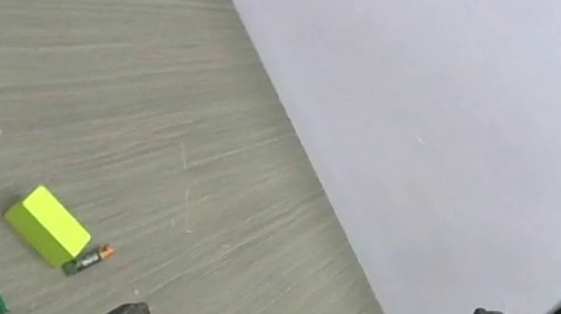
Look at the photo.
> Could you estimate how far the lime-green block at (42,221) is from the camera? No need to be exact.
0.44 m, roughly.
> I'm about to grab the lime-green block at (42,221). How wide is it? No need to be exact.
It's about 0.03 m across.
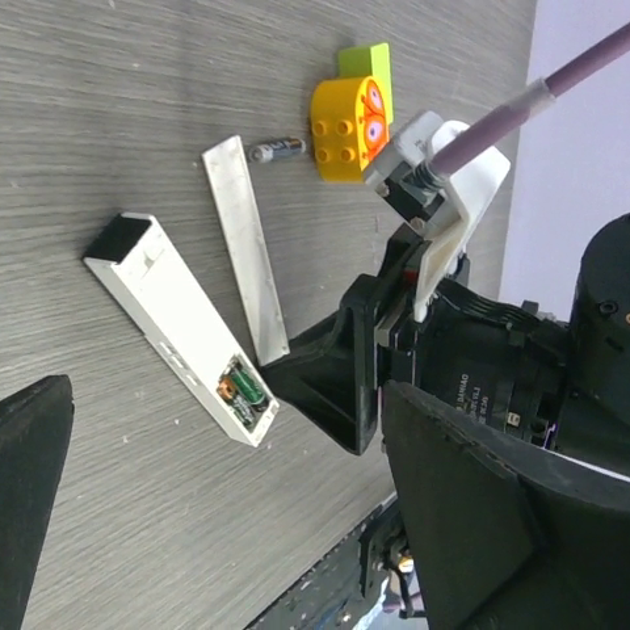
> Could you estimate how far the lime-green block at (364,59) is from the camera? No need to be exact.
0.35 m, roughly.
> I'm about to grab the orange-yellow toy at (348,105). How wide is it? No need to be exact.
It's about 0.05 m across.
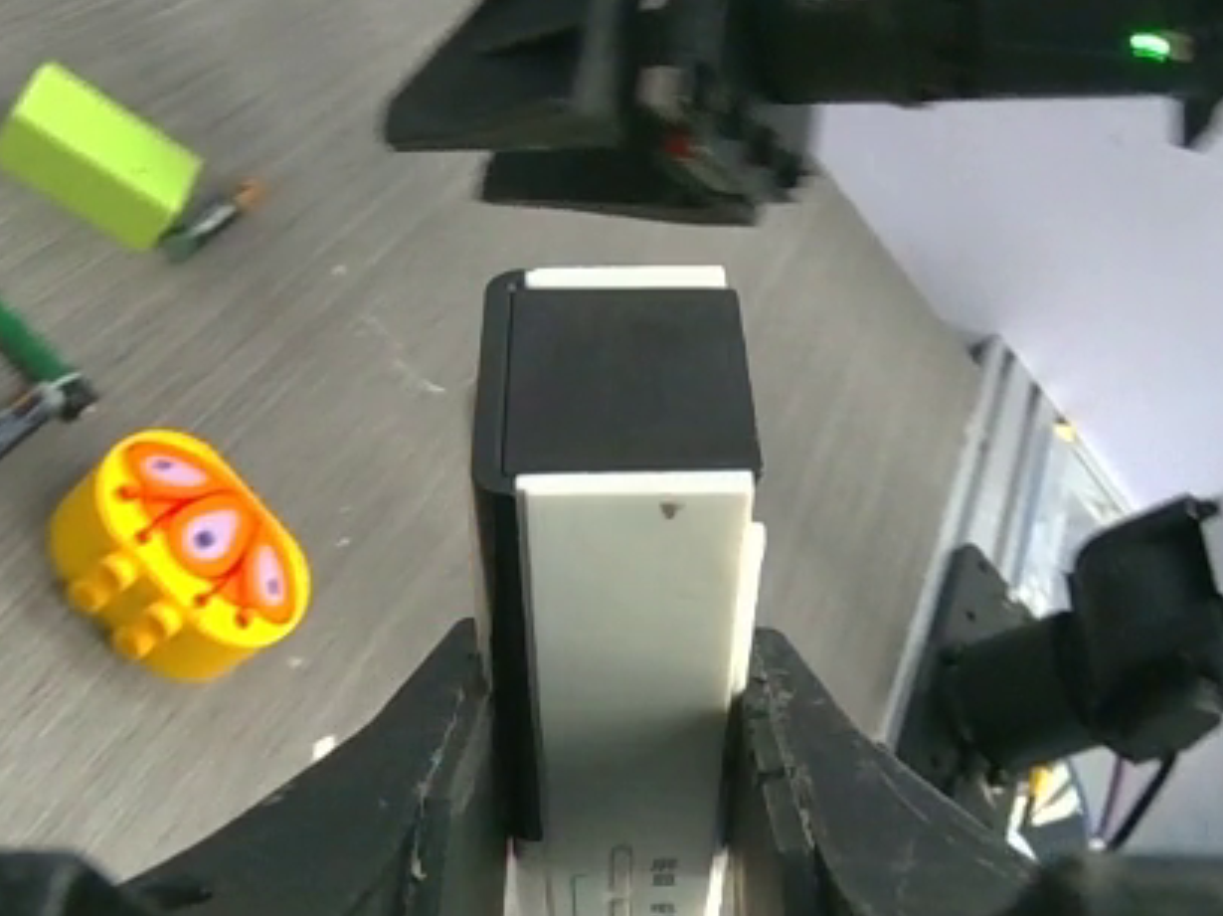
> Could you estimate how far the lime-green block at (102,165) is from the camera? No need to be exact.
0.36 m, roughly.
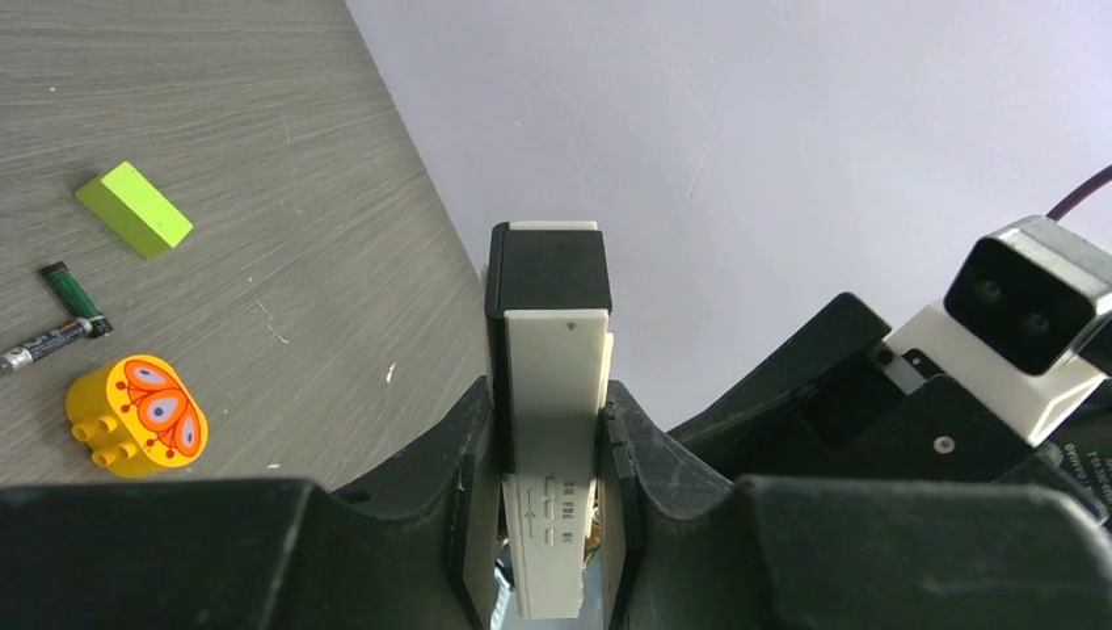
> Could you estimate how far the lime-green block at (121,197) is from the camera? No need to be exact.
0.32 m, roughly.
